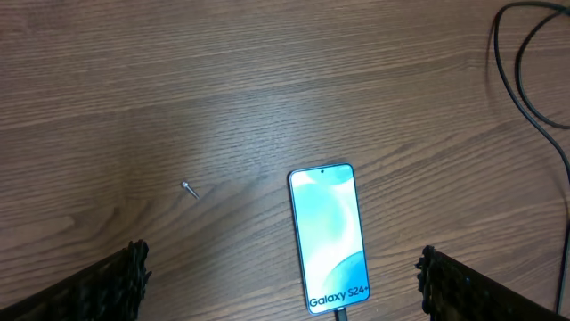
* **the phone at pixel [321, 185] offset from gripper (L/R):** 3.9 centimeters to the right
* **the small screw left-right relation to gripper:** left
* **the phone depth along approach from the gripper tips:** 20.1 centimeters
* **the small screw z distance from camera:** 29.0 centimeters
